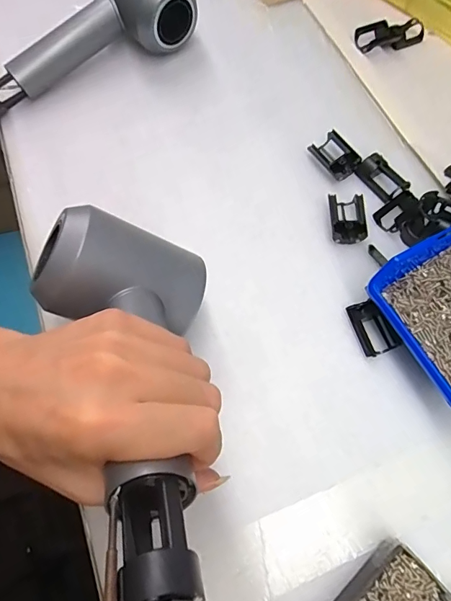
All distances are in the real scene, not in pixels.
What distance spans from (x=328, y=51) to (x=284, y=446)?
0.416m

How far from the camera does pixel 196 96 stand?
1.471ft

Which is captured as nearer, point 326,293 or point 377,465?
point 377,465

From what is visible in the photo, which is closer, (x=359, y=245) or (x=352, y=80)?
(x=359, y=245)

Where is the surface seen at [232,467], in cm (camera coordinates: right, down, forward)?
(0.5, 12.0, 30.1)

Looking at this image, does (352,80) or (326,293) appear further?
(352,80)

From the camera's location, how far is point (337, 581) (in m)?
0.272

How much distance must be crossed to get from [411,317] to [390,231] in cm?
10.2

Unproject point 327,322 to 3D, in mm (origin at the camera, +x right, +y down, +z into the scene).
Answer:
(83, 18, 340)

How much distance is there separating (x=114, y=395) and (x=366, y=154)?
33.5 centimetres

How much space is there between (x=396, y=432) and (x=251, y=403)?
0.107 metres

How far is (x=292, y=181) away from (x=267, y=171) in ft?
0.089

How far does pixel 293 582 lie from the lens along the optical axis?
0.272m

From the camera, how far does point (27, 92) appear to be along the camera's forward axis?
17.66 inches

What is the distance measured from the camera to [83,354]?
7.04 inches

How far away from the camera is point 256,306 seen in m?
0.354

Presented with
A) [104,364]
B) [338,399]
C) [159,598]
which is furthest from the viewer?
[338,399]

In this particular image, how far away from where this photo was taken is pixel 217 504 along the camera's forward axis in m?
0.291

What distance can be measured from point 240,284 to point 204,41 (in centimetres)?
31.6

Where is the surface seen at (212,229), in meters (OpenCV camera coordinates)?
(-0.013, -0.068, 0.399)

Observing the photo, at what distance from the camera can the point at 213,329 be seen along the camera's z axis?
0.346 metres

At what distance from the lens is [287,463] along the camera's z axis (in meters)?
0.302

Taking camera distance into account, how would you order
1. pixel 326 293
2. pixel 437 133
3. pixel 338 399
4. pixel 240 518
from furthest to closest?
pixel 437 133 > pixel 326 293 > pixel 338 399 > pixel 240 518
